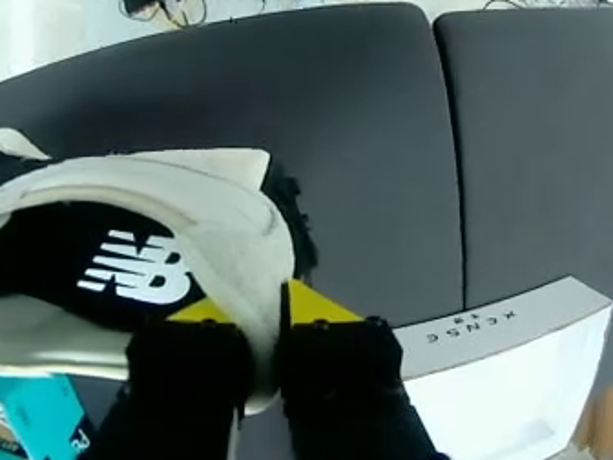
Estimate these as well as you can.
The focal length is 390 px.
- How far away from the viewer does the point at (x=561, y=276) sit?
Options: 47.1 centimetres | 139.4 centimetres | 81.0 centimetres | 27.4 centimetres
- 47.1 centimetres
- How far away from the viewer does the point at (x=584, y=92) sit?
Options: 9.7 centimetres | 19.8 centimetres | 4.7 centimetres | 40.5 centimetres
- 40.5 centimetres
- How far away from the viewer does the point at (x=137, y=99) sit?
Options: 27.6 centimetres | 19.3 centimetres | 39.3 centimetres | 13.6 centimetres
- 39.3 centimetres
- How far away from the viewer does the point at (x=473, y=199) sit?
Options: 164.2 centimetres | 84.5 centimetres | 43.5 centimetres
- 43.5 centimetres
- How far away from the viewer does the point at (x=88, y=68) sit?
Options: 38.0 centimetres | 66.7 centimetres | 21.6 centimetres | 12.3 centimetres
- 38.0 centimetres
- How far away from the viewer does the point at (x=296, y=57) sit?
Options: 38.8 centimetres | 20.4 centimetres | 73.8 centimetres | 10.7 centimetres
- 38.8 centimetres
